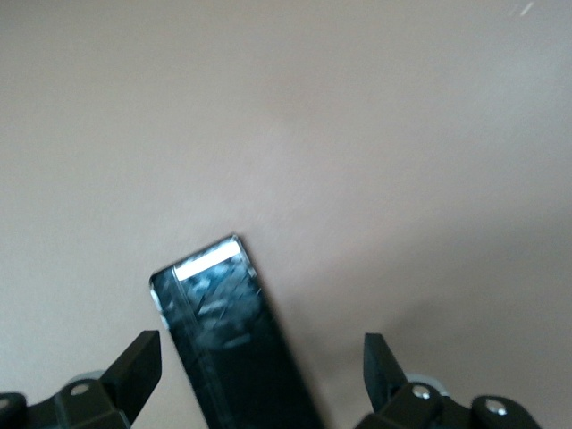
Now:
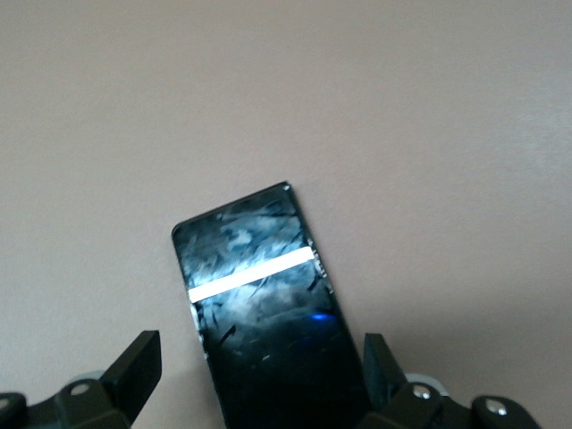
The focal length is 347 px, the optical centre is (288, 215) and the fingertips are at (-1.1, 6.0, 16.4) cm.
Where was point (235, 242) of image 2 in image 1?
[198, 286]
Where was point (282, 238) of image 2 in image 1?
[234, 280]
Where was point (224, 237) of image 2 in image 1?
[189, 283]
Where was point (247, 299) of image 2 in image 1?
[210, 330]
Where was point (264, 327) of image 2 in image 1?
[225, 350]
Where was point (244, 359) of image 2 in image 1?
[214, 375]
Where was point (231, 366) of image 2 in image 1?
[205, 380]
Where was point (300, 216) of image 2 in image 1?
[247, 259]
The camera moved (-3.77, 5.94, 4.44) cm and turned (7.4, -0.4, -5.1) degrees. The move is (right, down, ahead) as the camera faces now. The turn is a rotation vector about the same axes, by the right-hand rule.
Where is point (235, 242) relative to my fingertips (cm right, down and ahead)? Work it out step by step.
Same point in image 1: (198, 286)
Lens distortion: small
With the camera's turn undone = (198, 286) rotated by (-7.4, 0.4, 5.1) degrees = (189, 325)
Parallax in y = 325 - 242 = 83 px
Pixels from centre = 325 - 215 = 110 px
Depth = (focal length · move down - pixels from centre · move ahead) / parallax = (347 · 5.94 - 110 · 4.44) / 83 = (2061.18 - 488.4) / 83 = 1572.78 / 83 = 18.9 cm
Right of the camera = (x - centre x) · depth / focal length = (235 - 288) · 18.9 / 347 = -2.9 cm
Down from the camera = (y - centre y) · depth / focal length = (242 - 215) · 18.9 / 347 = 1.5 cm
From the fingertips = (right, down, depth) - fingertips = (-2.9, 1.5, 18.9) - (-1.1, 6.0, 16.4) = (-1.8, -4.5, 2.5) cm
Between the fingers? no
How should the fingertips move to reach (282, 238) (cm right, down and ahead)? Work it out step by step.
Same point in image 1: (234, 280)
Lens distortion: small
With the camera's turn undone = (234, 280) rotated by (-7.4, 0.4, 5.1) degrees = (227, 322)
Parallax in y = 322 - 238 = 84 px
Pixels from centre = 322 - 215 = 107 px
Depth = (focal length · move down - pixels from centre · move ahead) / parallax = (347 · 5.94 - 107 · 4.44) / 84 = (2061.18 - 475.08) / 84 = 1586.1 / 84 = 18.9 cm
Right of the camera = (x - centre x) · depth / focal length = (282 - 288) · 18.9 / 347 = -0.3 cm
Down from the camera = (y - centre y) · depth / focal length = (238 - 215) · 18.9 / 347 = 1.3 cm
From the fingertips = (right, down, depth) - fingertips = (-0.3, 1.3, 18.9) - (-1.1, 6.0, 16.4) = (0.8, -4.7, 2.5) cm
Between the fingers? no
